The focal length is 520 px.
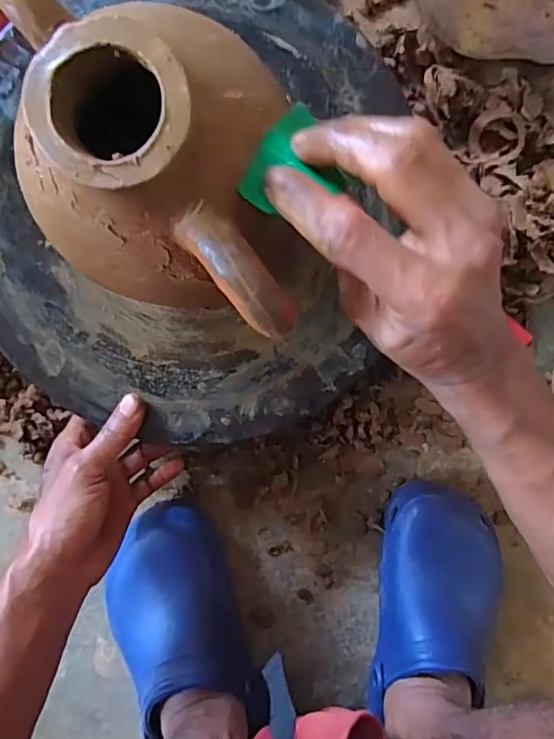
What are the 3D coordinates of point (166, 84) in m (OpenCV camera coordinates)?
(-0.040, -0.103, 0.188)

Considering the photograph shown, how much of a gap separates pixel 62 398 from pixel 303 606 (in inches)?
11.88

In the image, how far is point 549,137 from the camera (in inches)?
16.78

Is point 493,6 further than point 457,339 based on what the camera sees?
Yes

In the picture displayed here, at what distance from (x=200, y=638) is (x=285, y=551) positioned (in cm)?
10.5

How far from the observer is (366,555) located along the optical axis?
51.1cm

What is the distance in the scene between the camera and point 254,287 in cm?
21.6

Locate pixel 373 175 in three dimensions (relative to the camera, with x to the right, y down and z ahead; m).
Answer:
(0.040, -0.079, 0.208)

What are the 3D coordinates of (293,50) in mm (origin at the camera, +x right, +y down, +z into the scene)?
(12, -227, 362)

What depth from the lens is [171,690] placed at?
0.443m

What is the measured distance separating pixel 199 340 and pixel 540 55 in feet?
1.106

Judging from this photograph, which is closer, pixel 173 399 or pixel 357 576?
pixel 173 399

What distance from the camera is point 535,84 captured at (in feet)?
1.435

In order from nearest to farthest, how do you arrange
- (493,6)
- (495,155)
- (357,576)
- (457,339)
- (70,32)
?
(70,32) < (457,339) < (493,6) < (495,155) < (357,576)

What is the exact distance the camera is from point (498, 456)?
0.273m

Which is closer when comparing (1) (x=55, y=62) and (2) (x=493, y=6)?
(1) (x=55, y=62)

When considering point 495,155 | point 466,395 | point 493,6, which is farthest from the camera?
point 495,155

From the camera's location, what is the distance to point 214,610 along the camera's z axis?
471 millimetres

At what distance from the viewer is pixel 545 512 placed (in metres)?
0.276

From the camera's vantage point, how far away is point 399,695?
1.435 ft

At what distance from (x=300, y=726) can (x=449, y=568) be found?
0.182 metres

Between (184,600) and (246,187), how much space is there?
0.358 meters

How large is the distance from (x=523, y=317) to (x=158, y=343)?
32.5 cm
